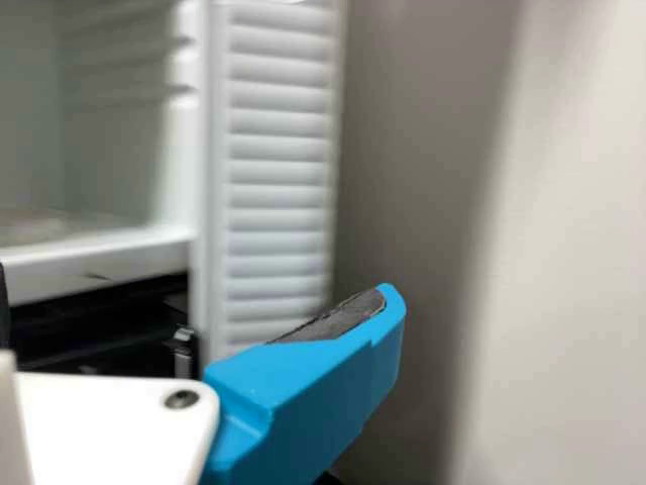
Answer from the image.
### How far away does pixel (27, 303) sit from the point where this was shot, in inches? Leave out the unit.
13.0

